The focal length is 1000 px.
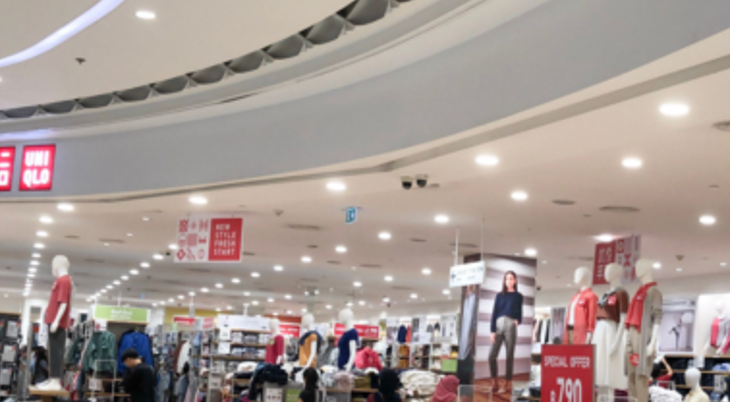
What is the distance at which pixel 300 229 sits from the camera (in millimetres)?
13814

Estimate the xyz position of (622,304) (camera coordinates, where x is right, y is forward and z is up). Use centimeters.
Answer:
(257, 976, -103)

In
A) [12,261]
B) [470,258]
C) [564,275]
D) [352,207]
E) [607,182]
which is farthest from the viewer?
[12,261]

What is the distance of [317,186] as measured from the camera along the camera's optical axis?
9.33 m

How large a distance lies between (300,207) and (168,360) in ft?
41.4

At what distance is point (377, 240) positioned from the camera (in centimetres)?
1481

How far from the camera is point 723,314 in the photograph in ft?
51.9

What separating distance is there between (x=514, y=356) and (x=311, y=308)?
17.0 meters

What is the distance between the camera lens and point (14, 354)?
1433 centimetres

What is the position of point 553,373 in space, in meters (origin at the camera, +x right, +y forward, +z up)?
(1.16, 6.06, -1.06)

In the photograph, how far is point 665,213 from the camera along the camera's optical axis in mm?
10754

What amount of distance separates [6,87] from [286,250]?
7.67 metres

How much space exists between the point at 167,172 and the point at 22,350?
5.84 meters

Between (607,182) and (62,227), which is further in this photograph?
(62,227)

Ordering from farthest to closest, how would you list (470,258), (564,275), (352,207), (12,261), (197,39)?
(12,261) > (564,275) > (470,258) > (352,207) > (197,39)

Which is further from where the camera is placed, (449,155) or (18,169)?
(18,169)

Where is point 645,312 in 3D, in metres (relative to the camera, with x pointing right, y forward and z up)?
(2.73, 9.50, -1.08)

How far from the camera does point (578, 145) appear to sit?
6732 millimetres

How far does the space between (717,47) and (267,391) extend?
832 centimetres

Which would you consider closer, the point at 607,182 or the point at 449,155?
the point at 449,155

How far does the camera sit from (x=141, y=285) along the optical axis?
27169 mm

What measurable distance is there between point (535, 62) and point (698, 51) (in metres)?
1.44

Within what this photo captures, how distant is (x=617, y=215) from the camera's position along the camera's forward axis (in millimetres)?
11198
